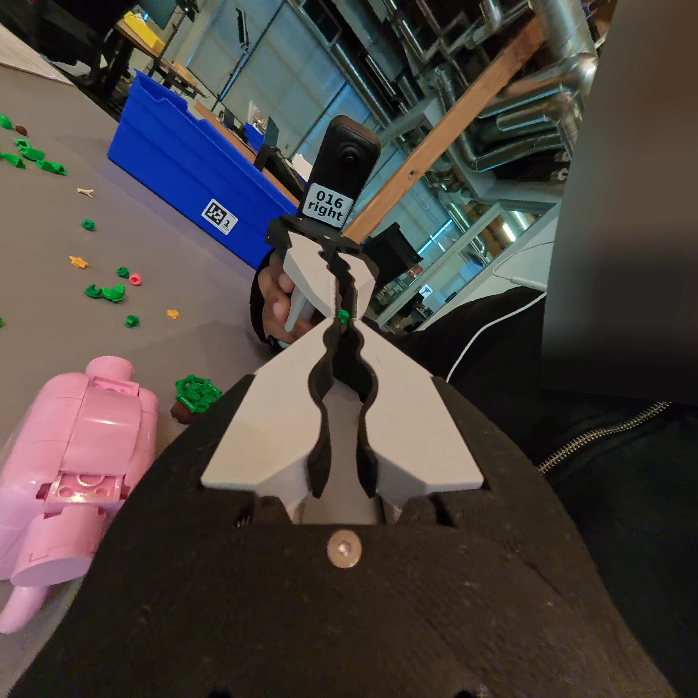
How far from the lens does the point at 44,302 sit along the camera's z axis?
16.5 cm

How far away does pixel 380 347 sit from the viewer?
110mm

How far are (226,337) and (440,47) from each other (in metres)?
4.284

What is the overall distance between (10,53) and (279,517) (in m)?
0.644

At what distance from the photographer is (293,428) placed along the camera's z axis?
7.7 cm

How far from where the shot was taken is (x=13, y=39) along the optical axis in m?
0.401

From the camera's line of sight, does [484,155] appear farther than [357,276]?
Yes

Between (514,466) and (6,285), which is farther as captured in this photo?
(6,285)

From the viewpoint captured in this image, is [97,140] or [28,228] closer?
[28,228]

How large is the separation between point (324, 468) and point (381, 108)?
635.4cm

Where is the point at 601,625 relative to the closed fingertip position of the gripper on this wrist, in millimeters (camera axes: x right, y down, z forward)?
(39, 57, -108)

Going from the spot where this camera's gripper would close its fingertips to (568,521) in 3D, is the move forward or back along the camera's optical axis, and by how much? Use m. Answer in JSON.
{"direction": "back", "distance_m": 0.095}

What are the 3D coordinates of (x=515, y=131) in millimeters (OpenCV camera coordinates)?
(1582, -2062, 2780)

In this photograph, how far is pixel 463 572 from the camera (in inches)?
1.87

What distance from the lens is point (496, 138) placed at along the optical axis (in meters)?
3.039

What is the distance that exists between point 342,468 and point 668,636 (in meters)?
0.199

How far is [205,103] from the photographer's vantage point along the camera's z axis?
15.780ft

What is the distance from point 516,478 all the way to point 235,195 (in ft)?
1.485

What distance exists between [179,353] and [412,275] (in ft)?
16.026

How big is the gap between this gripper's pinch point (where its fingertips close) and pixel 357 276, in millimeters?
50

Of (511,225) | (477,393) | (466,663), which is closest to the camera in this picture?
(466,663)

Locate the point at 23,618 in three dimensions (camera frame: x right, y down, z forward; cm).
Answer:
(-8.8, 7.2, 7.9)

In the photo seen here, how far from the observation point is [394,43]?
3866mm

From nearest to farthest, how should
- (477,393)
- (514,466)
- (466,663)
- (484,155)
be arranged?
(466,663) → (514,466) → (477,393) → (484,155)

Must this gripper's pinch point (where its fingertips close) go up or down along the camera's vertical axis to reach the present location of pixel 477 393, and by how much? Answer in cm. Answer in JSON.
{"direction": "down", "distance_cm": 5.6}

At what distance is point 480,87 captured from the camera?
235.3cm

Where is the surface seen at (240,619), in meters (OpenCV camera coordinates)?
(-0.016, 0.039, 0.043)
